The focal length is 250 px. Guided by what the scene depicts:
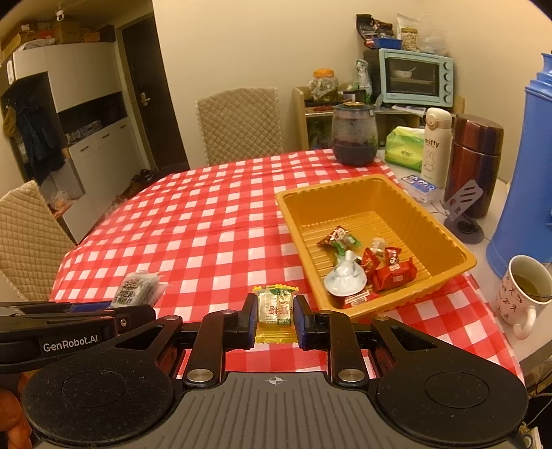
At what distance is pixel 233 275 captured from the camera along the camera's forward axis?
395 millimetres

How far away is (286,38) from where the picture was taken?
1.138 metres

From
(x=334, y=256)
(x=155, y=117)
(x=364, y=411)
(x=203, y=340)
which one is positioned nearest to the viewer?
(x=364, y=411)

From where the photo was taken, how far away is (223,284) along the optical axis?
0.382m

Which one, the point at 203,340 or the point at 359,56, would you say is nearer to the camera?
the point at 203,340

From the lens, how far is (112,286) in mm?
407

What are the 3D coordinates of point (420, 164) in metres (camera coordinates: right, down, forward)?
(0.384, -0.197, 0.586)

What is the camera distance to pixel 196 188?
2.203 feet

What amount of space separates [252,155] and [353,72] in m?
0.789

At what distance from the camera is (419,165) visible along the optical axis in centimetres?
59.1

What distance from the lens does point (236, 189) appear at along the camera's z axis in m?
0.628

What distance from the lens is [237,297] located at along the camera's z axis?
358mm

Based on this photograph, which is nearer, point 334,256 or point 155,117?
point 334,256

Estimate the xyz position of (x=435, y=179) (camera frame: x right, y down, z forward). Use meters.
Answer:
(0.376, -0.139, 0.511)

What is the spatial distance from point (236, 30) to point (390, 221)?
1.400 meters

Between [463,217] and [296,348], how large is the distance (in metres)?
0.392

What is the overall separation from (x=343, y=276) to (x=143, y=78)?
11.322 ft

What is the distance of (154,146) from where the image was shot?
118.85 inches

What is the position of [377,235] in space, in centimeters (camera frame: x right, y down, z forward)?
(17.5, -0.6, 42.0)

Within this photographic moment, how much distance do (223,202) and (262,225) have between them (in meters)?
0.148

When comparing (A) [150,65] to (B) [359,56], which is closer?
(B) [359,56]

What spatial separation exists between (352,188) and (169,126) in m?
3.107

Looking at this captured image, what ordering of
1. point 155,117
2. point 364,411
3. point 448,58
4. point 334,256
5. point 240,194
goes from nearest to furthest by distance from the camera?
point 364,411
point 334,256
point 240,194
point 448,58
point 155,117
